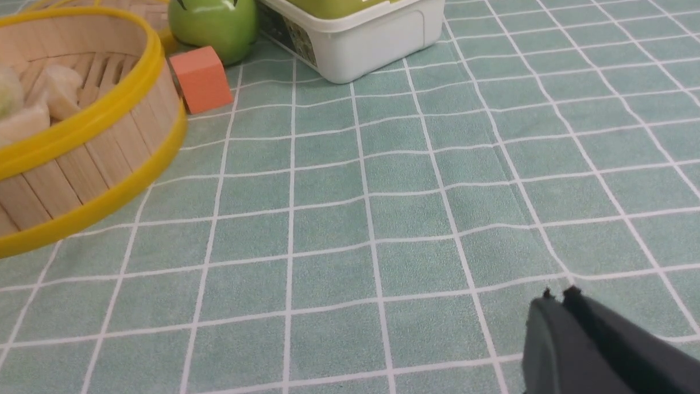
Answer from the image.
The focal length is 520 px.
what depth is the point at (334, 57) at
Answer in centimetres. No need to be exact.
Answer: 41cm
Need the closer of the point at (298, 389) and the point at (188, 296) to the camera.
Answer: The point at (298, 389)
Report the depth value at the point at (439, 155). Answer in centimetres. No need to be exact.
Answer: 35cm
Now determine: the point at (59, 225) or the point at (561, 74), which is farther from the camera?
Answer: The point at (561, 74)
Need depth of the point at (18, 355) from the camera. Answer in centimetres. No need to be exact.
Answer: 26cm
